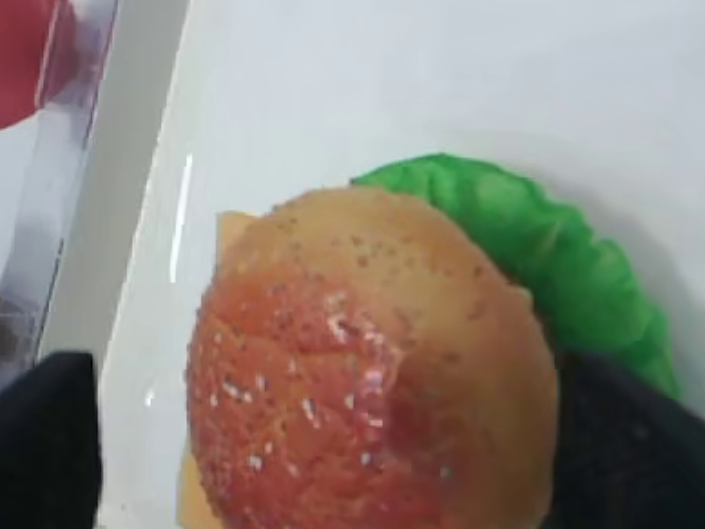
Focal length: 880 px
- Roughly how far is the surface at [617, 37] from the surface at [579, 415] in the actual scene, in m? Format: JSON
- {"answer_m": 0.146}
- Camera-to-surface at [559, 243] range, in m? Format: JSON
- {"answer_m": 0.211}
- How far is the surface at [559, 243] away from the surface at [618, 178], in m? Format: JSON
- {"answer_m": 0.031}
- what is distance between the surface at [555, 192] and the surface at [546, 0]
In m, please. Format: JSON
- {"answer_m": 0.053}
- From the camera's point of view, is the surface at [579, 415] or the surface at [555, 192] farther away? Format: JSON
- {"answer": "surface at [555, 192]"}
